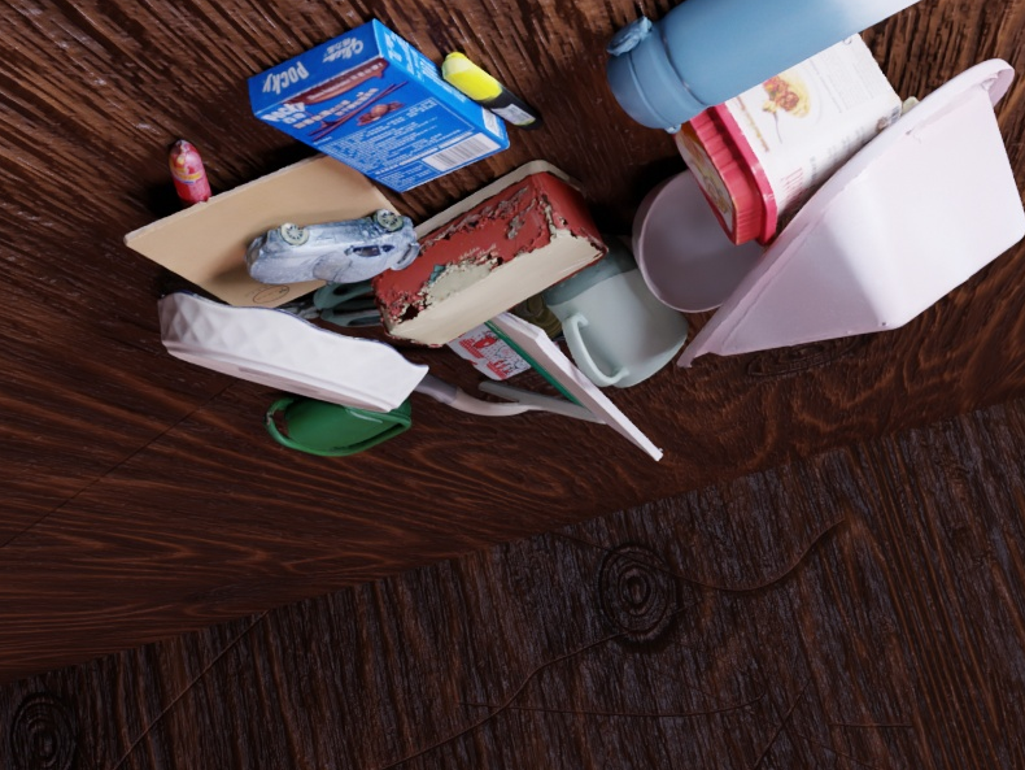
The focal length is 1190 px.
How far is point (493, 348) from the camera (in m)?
1.148
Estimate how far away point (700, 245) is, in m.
0.921
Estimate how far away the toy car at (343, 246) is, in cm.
82.6
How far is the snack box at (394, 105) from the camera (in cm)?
70.4
